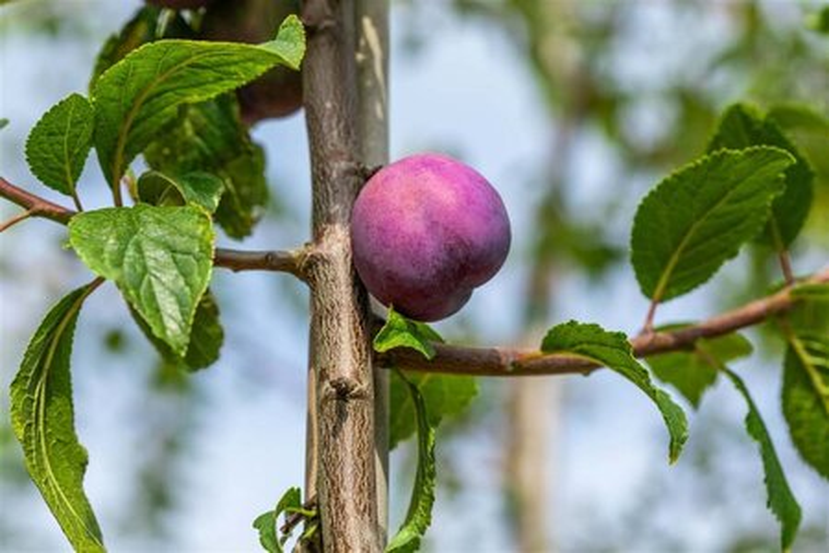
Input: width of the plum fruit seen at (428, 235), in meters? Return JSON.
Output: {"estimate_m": 0.046}
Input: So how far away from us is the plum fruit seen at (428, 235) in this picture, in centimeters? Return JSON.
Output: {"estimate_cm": 55.7}
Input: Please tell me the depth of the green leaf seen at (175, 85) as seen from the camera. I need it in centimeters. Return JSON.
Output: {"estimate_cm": 56.6}
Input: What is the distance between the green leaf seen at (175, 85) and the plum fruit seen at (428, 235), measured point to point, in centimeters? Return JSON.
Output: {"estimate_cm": 8.7}
